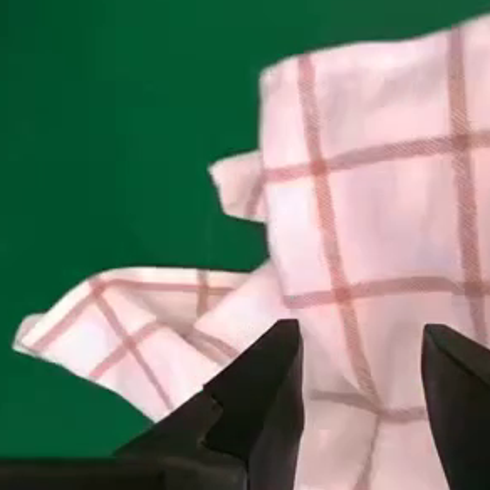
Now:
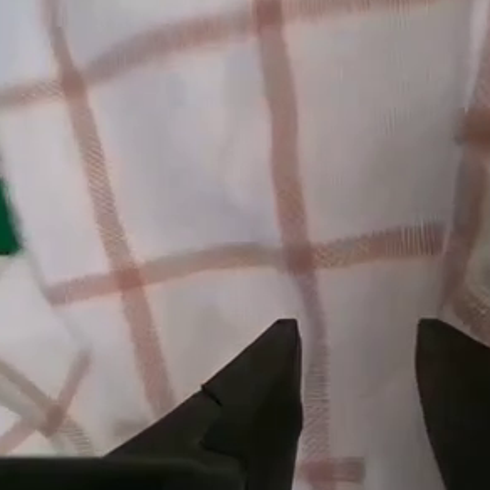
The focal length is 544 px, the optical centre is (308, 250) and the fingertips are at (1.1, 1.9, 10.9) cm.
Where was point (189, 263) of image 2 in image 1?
[388, 287]
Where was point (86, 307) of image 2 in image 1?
[313, 311]
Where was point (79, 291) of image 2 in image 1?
[310, 300]
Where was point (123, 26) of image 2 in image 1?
[364, 139]
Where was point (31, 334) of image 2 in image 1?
[256, 329]
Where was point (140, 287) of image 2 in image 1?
[349, 300]
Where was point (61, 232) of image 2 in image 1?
[301, 261]
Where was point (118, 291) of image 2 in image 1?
[335, 302]
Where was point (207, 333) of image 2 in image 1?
[396, 337]
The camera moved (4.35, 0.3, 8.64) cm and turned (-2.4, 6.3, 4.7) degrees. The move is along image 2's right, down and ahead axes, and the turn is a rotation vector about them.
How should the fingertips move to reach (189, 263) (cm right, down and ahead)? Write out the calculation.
In image 1: (388, 287)
Lens distortion: small
Corrected for the turn = (388, 287) rotated by (2.4, -6.3, -4.7) degrees = (329, 260)
Parallax in x = 329 - 189 = 140 px
Pixels from centre = 329 - 308 = 21 px
Depth = (focal length * move right - pixels from centre * move ahead) / parallax = (544 * 4.35 - 21 * 8.64) / 140 = (2366.4 - 181.44) / 140 = 2184.96 / 140 = 15.6 cm
Right of the camera = (x - centre x) * depth / focal length = (189 - 308) * 15.6 / 544 = -3.4 cm
Down from the camera = (y - centre y) * depth / focal length = (263 - 250) * 15.6 / 544 = 0.4 cm
From the fingertips = (right, down, depth) - fingertips = (-3.4, 0.4, 15.6) - (1.1, 1.9, 10.9) = (-4.5, -1.5, 4.7) cm
If I closed now, would that point be between the fingertips? no
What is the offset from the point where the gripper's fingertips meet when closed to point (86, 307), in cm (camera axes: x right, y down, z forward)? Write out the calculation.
In image 1: (313, 311)
Lens distortion: small
Corrected for the turn = (313, 311) rotated by (2.4, -6.3, -4.7) degrees = (257, 290)
Parallax in x = 257 - 86 = 171 px
Pixels from centre = 257 - 308 = -51 px
Depth = (focal length * move right - pixels from centre * move ahead) / parallax = (544 * 4.35 - (-51) * 8.64) / 171 = (2366.4 - (-440.64)) / 171 = 2807.04 / 171 = 16.4 cm
Right of the camera = (x - centre x) * depth / focal length = (86 - 308) * 16.4 / 544 = -6.7 cm
Down from the camera = (y - centre y) * depth / focal length = (307 - 250) * 16.4 / 544 = 1.7 cm
From the fingertips = (right, down, depth) - fingertips = (-6.7, 1.7, 16.4) - (1.1, 1.9, 10.9) = (-7.8, -0.2, 5.5) cm
If I closed now, would that point be between the fingertips? no
